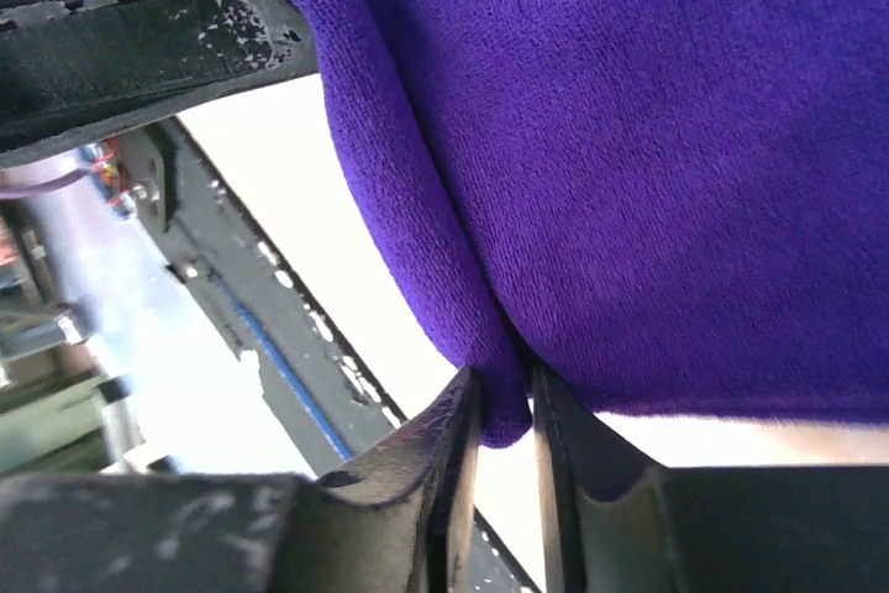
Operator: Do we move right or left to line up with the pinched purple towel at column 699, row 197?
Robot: right
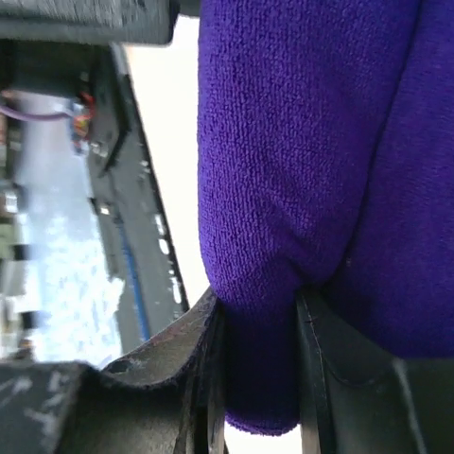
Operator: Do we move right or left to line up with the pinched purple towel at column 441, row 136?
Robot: right
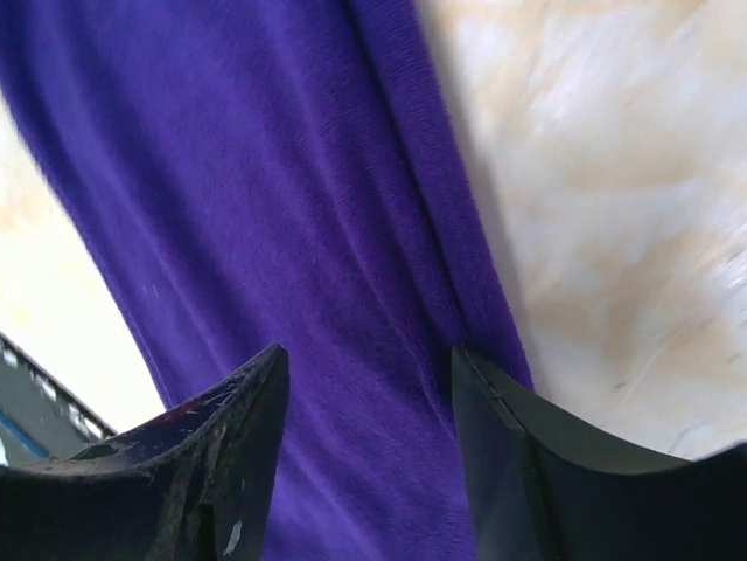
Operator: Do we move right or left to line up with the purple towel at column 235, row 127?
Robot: left
